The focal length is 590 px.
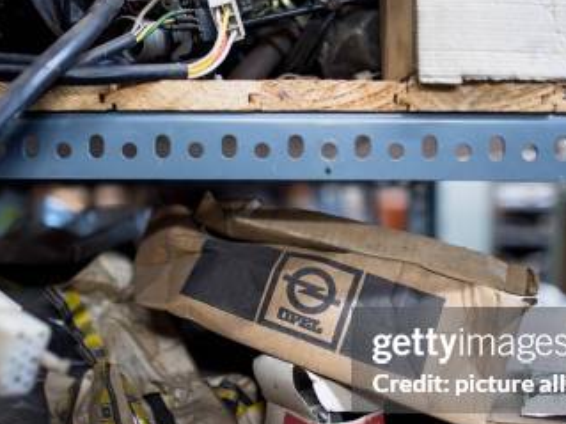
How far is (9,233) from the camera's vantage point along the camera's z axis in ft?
3.19

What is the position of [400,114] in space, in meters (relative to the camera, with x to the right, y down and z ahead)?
(0.09, -0.08, 0.47)

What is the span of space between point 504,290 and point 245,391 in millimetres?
252

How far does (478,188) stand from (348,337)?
2.08 m

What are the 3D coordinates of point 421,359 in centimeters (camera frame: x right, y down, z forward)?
(11, 12, 49)

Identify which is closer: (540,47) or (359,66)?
(540,47)

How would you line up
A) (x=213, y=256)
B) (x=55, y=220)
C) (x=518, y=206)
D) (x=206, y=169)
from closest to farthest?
1. (x=206, y=169)
2. (x=213, y=256)
3. (x=55, y=220)
4. (x=518, y=206)

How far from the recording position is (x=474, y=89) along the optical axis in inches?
18.5

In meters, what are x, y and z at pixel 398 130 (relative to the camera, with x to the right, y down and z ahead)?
(0.09, -0.06, 0.46)

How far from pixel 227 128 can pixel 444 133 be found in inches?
6.6

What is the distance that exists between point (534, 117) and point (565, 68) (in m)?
0.04

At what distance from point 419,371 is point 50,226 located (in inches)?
29.8

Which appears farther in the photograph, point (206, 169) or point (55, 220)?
point (55, 220)

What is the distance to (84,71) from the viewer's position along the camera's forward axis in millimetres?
445

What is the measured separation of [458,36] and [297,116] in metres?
0.13

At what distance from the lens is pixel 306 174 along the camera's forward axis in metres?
0.46

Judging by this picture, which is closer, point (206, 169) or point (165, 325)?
point (206, 169)

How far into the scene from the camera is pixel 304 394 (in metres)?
0.49

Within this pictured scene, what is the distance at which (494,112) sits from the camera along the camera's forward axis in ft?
1.54

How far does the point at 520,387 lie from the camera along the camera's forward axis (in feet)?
1.73

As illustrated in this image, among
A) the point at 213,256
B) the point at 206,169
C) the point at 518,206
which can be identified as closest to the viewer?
the point at 206,169

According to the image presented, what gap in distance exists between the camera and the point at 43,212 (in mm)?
1272

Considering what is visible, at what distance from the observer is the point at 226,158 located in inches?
18.1
